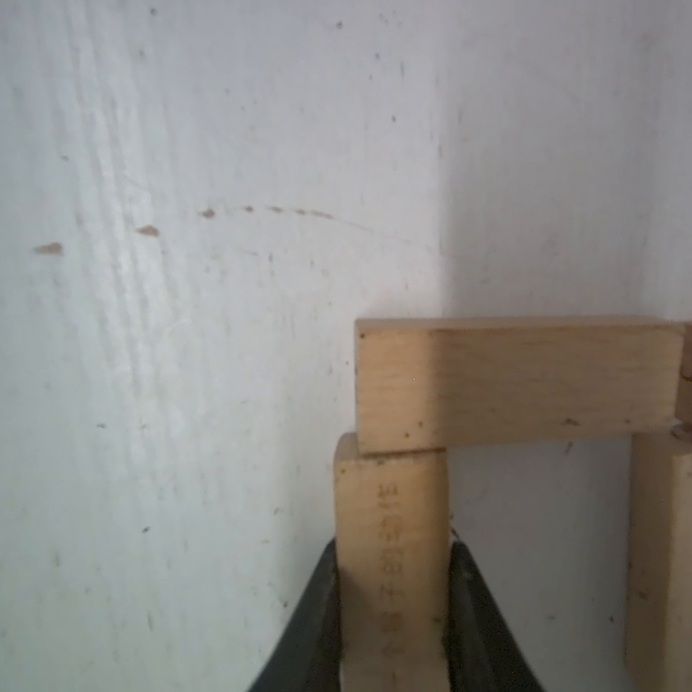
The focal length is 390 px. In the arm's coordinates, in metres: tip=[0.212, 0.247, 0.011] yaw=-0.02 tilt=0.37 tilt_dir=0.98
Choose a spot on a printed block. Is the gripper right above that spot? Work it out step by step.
Printed block: pixel (392, 599)
Going straight down, the gripper lands at: (391, 566)
Gap right in the picture ≈ -0.002 m
Gap up in the picture ≈ 0.002 m
Picture right, in the arm's axes = (cos(yaw), sin(yaw)) = (cos(-0.02), sin(-0.02)) = (1.000, -0.020)
Picture up, in the arm's axes = (-sin(yaw), cos(yaw)) = (0.020, 1.000)
Move = gap right × picture right + gap up × picture up = -0.002 × (1.000, -0.020) + 0.002 × (0.020, 1.000) = (-0.002, 0.002) m
New position = tip + move = (0.212, 0.247) + (-0.002, 0.002) = (0.210, 0.249) m
Distance to move = √((-0.002)² + 0.002²) = 0.003 m
Lined up (within 0.02 m)? 0.003 < 0.02, so yes
